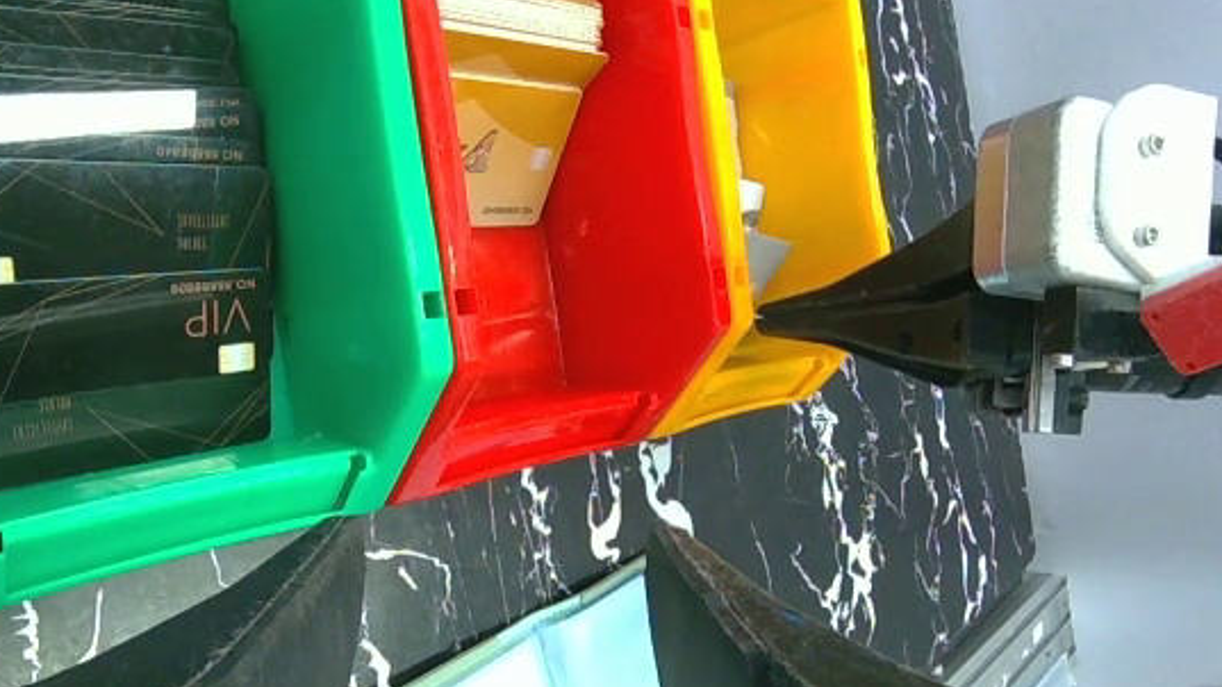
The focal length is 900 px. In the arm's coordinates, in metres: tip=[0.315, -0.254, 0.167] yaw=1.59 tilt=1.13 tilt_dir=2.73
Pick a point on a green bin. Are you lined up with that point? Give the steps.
Green bin: pixel (344, 178)
Where the gripper would land if lowered straight down: (222, 531)
Gap right in the picture ~ 0.021 m
Gap up in the picture ~ 0.094 m
Picture right, in the arm's axes = (cos(yaw), sin(yaw)) = (cos(1.59), sin(1.59)) = (-0.019, 1.000)
Picture up, in the arm's axes = (-sin(yaw), cos(yaw)) = (-1.000, -0.019)
Move = gap right * picture right + gap up * picture up = 0.021 * (-0.019, 1.000) + 0.094 * (-1.000, -0.019) = (-0.094, 0.019) m
Goal = tip + move = (0.315, -0.254) + (-0.094, 0.019) = (0.221, -0.235) m
Distance to move = sqrt((-0.094)**2 + 0.019**2) = 0.096 m
Lined up (within 0.02 m)? 0.096 >= 0.02, so no
